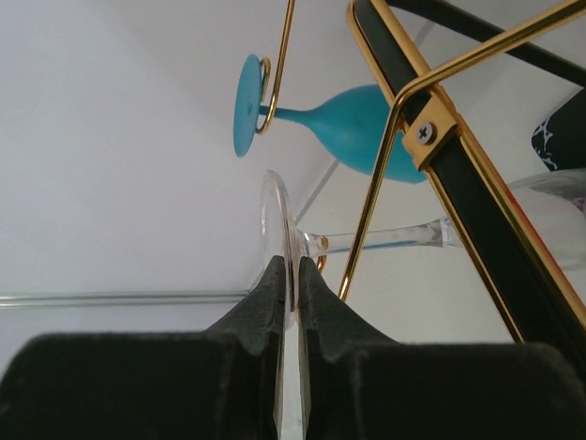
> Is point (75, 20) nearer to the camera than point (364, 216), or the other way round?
Point (364, 216)
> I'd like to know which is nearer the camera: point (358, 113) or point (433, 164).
Point (433, 164)
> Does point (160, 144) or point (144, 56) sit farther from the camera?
Point (160, 144)
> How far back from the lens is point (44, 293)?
92.2cm
